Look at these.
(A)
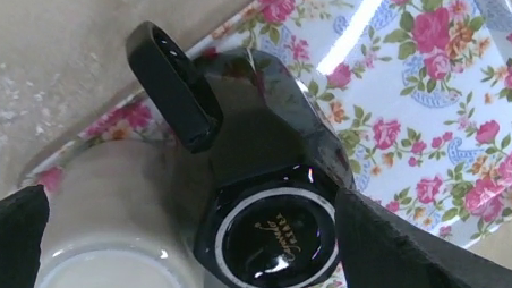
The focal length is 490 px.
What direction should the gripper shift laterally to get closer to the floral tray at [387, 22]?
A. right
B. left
A
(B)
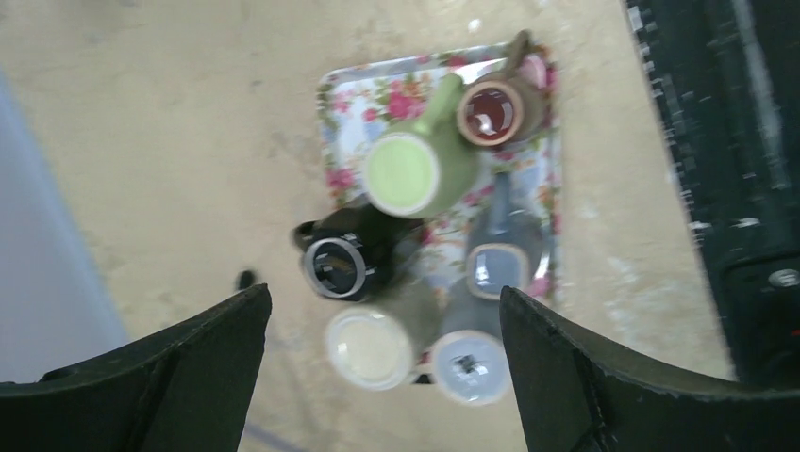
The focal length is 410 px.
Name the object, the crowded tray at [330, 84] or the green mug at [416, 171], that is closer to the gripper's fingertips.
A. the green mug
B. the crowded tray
A
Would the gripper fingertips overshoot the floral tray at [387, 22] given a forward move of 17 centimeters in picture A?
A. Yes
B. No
A
